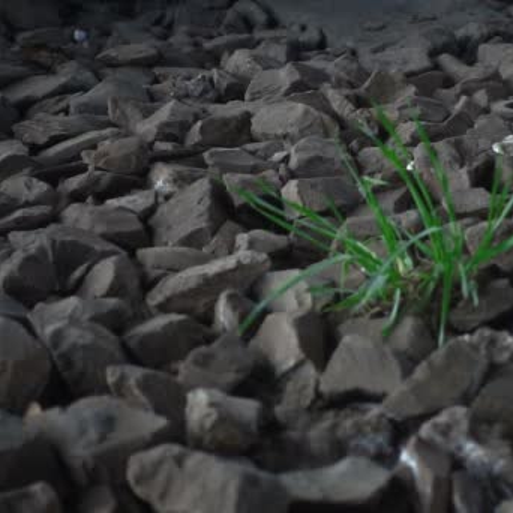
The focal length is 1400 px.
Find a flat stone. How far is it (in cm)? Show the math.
Pixel: (207, 282)
Opposite edges: (150, 305), (267, 260)
Apparent span = sqrt((267 - 150)^2 + (305 - 260)^2) = 125 px
Real span ≈ 7.3 cm
Depth = focal length * real span / apparent span = 1400 * 7.3 / 125 = 81.8 cm
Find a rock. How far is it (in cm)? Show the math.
Pixel: (99, 437)
Opposite edges: (32, 431), (170, 437)
Apparent span = sqrt((170 - 32)^2 + (437 - 431)^2) = 138 px
Real span ≈ 6.7 cm
Depth = focal length * real span / apparent span = 1400 * 6.7 / 138 = 68.0 cm
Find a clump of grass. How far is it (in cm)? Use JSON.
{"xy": [402, 252], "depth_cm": 77.6}
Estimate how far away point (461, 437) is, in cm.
68.4
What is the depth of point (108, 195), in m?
0.980
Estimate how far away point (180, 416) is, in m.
0.711
